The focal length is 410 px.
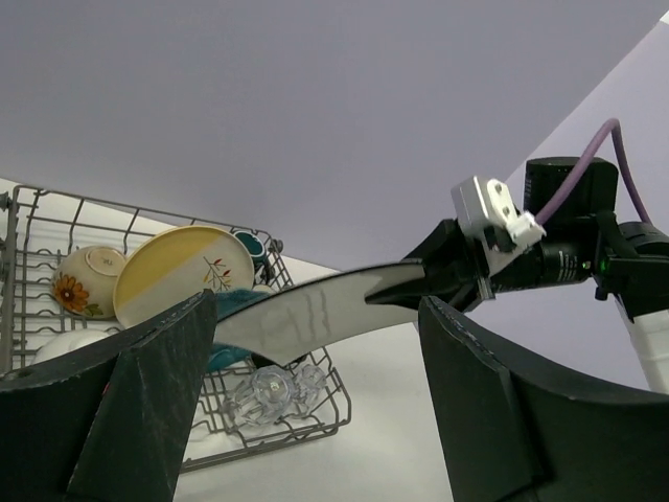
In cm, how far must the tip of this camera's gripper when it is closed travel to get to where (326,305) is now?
26.0

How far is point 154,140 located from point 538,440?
2.538ft

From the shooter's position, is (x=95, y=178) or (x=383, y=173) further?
(x=383, y=173)

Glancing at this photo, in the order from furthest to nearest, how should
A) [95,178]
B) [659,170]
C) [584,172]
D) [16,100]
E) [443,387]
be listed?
[659,170] > [95,178] > [16,100] > [584,172] > [443,387]

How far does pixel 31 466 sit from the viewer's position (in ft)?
0.206

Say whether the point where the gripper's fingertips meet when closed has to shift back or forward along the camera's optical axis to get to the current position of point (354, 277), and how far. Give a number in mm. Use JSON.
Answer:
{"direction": "forward", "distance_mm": 230}

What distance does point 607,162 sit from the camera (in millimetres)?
339

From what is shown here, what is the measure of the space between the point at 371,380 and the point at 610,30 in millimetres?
875

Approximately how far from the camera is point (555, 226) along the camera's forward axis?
14.15 inches

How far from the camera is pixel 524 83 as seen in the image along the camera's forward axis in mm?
861

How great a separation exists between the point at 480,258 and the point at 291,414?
18.26 inches

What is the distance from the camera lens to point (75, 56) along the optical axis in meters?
0.595

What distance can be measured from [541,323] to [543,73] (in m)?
0.543

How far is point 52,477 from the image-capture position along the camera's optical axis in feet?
0.222

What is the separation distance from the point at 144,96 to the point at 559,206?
629 mm

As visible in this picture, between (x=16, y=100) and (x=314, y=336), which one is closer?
(x=314, y=336)

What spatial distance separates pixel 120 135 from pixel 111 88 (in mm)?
81

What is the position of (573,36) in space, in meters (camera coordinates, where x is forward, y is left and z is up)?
(0.813, -0.483, 0.437)

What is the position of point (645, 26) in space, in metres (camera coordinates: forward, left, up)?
(0.848, -0.653, 0.474)

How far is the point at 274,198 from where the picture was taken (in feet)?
2.899

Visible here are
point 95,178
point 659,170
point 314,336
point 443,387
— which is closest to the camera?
point 443,387

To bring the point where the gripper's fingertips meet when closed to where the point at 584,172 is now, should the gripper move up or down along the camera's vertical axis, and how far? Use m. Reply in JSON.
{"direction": "up", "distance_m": 0.086}

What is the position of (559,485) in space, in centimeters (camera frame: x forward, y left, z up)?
(6.3, -3.5, -3.6)

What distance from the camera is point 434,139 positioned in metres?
0.897

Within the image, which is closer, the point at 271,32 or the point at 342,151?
the point at 271,32

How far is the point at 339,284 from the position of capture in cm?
38.3

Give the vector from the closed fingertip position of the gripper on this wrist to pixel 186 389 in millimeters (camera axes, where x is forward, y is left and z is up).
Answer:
(-29, 38, -23)
